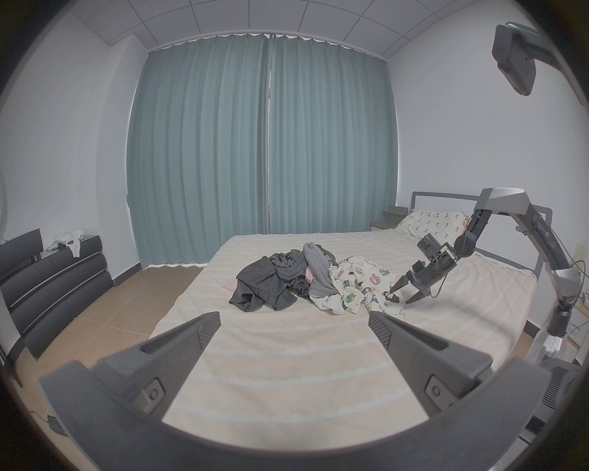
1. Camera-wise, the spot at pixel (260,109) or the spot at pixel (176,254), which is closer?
The spot at pixel (260,109)
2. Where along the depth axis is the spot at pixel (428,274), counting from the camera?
About 0.37 metres
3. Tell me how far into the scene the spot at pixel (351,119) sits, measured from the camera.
About 1.52 metres
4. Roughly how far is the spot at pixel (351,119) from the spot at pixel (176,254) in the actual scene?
About 2.52 metres
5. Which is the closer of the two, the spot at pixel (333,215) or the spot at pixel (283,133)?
The spot at pixel (283,133)
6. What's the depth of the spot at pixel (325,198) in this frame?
About 1.70 metres
